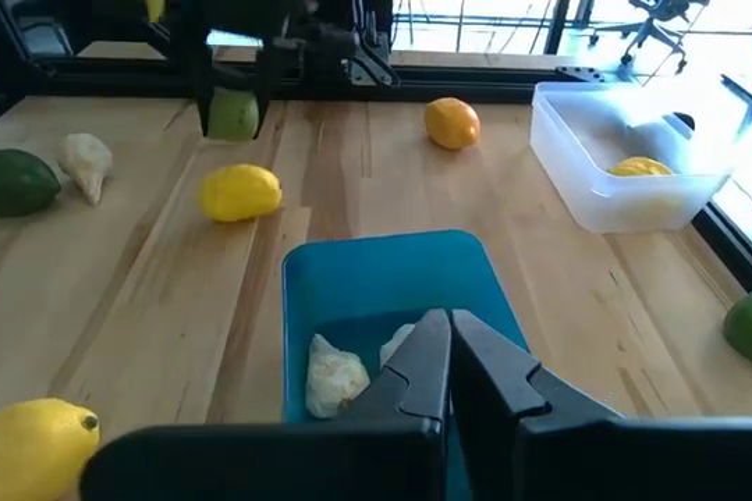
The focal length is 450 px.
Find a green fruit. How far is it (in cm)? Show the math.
Location: (9, 185)
Edges: (9, 149), (9, 216)
Size in pixels = 216 − 149 = 67 px
True size ≈ 5.5 cm
Depth = focal length × true size ÷ size in pixels = 450 × 5.5 ÷ 67 = 36.9 cm
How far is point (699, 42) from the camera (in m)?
3.316
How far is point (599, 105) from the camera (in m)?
0.511
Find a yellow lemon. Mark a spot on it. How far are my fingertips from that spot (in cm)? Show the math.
Where the fingertips would meet: at (456, 327), depth ≈ 10.9 cm
Yellow lemon: at (241, 194), depth ≈ 38.1 cm
Forward = object depth − fingertip depth = 38.1 − 10.9 = 27.2 cm
Right of the fingertips ≈ -15.6 cm
Down from the fingertips ≈ -6.7 cm
Distance = √(forward² + right² + down²) = √(27.2² + (-15.6)² + (-6.7)²) = 32.1 cm
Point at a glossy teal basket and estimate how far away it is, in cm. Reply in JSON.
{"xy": [365, 284], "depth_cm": 30.9}
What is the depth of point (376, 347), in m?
0.306
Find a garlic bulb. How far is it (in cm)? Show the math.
Location: (337, 383)
Edges: (305, 396), (349, 352)
Size in pixels = √((349 − 305)² + (396 − 352)²) = 62 px
True size ≈ 3.4 cm
Depth = focal length × true size ÷ size in pixels = 450 × 3.4 ÷ 62 = 24.7 cm
